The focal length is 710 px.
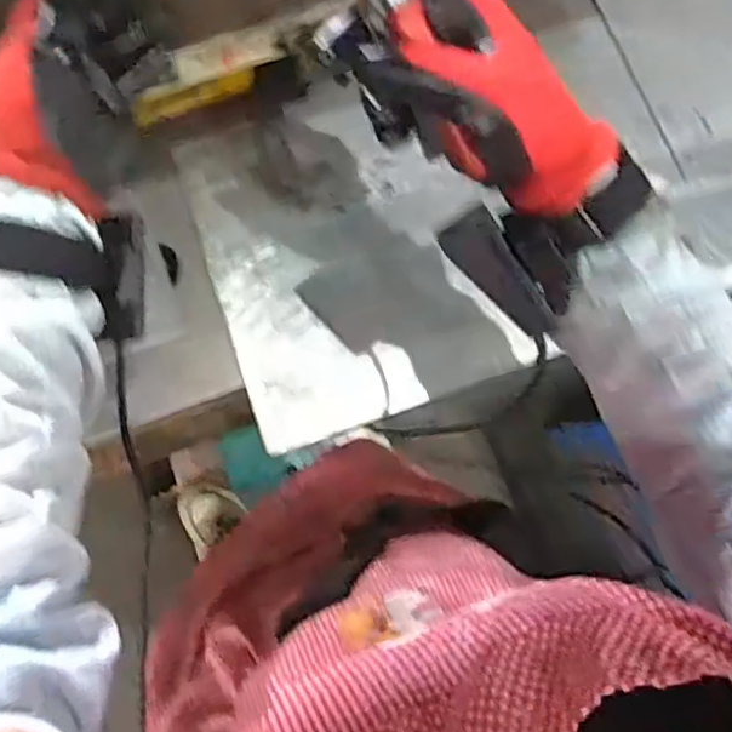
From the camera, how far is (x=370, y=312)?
582 mm

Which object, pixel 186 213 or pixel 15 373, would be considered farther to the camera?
pixel 186 213

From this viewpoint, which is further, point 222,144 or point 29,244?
point 222,144

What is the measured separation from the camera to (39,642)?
0.295 meters

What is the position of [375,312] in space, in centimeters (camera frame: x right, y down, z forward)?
(0.4, -4.6, 58.4)

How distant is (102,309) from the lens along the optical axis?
34.4cm

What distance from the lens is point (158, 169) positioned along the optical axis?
0.543 meters

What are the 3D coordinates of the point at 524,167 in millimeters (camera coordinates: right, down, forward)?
(72, -95, 342)

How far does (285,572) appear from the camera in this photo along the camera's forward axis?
20.27 inches

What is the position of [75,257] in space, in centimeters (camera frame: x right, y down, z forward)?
(-14.3, -5.3, 33.1)

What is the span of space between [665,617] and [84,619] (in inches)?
8.80

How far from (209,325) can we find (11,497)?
10.94 inches

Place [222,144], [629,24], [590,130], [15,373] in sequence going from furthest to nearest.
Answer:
[629,24] > [222,144] > [590,130] > [15,373]

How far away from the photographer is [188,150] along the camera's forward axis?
0.547 metres

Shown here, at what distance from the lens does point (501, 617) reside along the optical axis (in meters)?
0.281

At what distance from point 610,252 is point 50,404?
27.0 centimetres

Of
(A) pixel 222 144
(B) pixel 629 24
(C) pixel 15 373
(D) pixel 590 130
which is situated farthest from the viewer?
(B) pixel 629 24

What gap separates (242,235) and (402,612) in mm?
306

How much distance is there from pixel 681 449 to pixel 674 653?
0.148 m

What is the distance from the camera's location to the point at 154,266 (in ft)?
1.788

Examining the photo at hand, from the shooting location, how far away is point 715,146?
0.653 meters

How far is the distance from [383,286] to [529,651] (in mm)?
359

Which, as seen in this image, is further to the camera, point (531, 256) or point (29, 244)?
point (531, 256)
